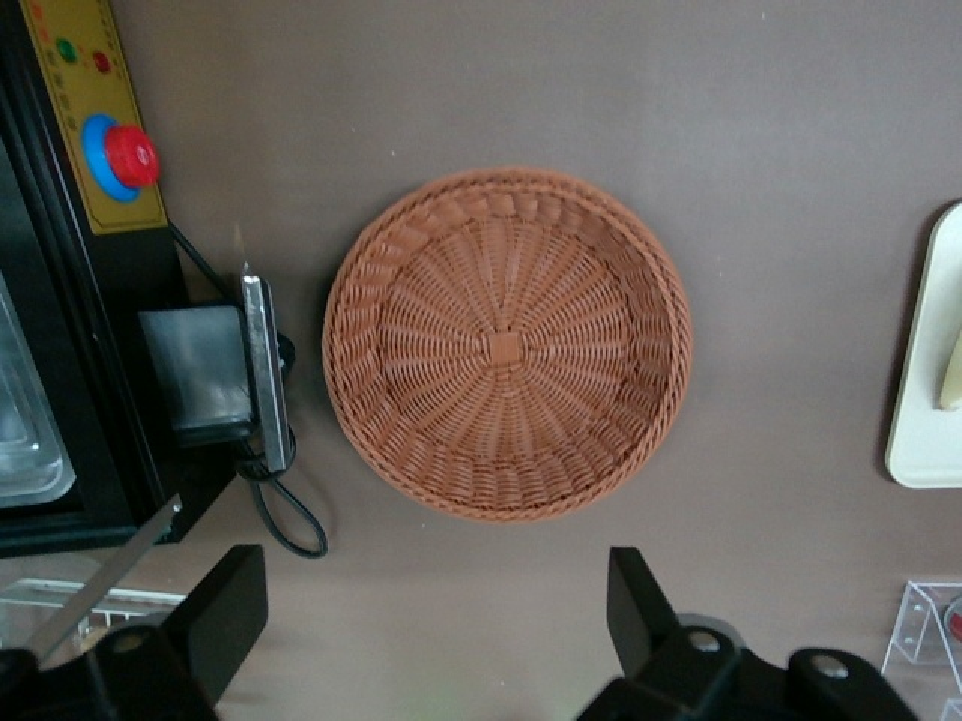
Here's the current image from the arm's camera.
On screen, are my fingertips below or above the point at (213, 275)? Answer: In the photo, the fingertips are below the point at (213, 275).
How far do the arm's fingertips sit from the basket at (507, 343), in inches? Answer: Around 14 inches, I'd say.
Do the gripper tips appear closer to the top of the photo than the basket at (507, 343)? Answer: No.
